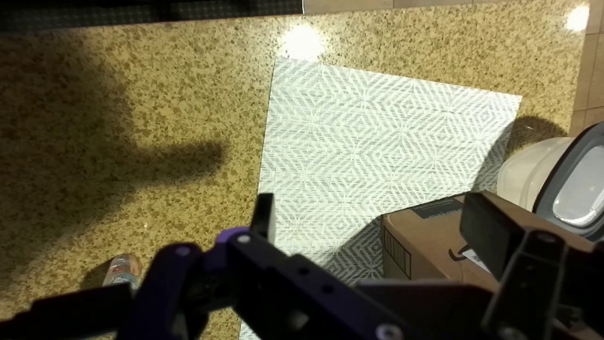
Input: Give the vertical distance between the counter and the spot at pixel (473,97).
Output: Its height is 0 mm.
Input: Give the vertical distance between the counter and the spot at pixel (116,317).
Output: It's 304 mm up.
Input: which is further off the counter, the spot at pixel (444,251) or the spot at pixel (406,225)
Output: The spot at pixel (444,251) is higher.
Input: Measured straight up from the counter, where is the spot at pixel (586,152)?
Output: Its height is 90 mm.
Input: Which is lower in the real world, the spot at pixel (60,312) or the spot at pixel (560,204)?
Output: The spot at pixel (560,204) is lower.
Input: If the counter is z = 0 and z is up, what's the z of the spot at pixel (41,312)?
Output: Its height is 300 mm.
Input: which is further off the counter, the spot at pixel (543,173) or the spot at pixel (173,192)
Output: The spot at pixel (543,173) is higher.
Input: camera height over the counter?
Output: The camera is at 394 mm.
